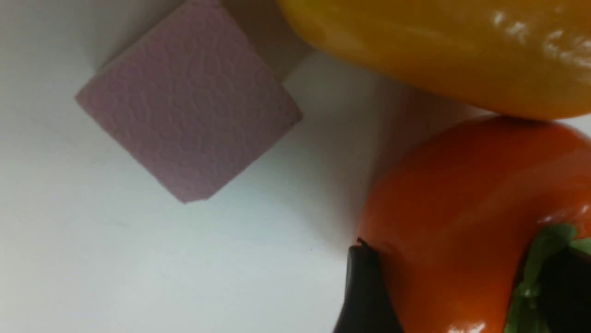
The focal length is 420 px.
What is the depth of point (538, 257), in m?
0.103
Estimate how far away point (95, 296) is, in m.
0.133
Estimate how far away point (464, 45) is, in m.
0.088
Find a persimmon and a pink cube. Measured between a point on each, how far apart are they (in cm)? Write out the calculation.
Persimmon: pixel (461, 184), depth ≈ 10.3 cm
Pink cube: pixel (184, 106), depth ≈ 8.8 cm
Difference across the image ≈ 6.6 cm
Depth difference = 10.3 - 8.8 = 1.5 cm
Straight-line distance = √(difference across the image² + depth difference²) = √(6.6² + 1.5²) = 6.8 cm
